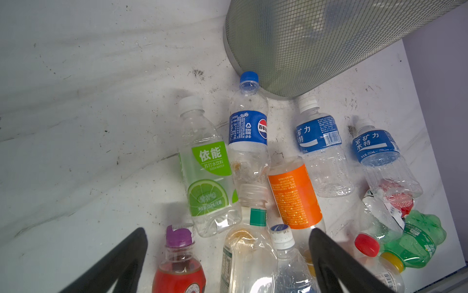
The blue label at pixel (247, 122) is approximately 52 mm in width.
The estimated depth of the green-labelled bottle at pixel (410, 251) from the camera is 297 mm.
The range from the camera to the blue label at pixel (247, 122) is 223 mm.
